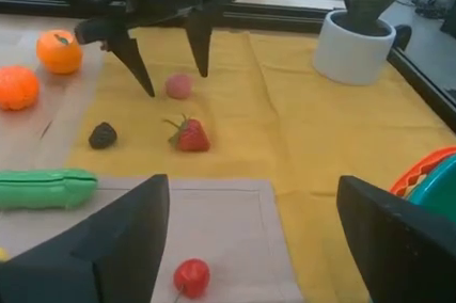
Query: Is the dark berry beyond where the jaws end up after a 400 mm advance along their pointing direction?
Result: No.
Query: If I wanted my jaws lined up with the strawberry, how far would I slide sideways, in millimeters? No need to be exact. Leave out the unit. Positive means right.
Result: -33
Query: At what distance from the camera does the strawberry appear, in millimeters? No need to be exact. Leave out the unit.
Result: 346
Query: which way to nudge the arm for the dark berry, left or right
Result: left
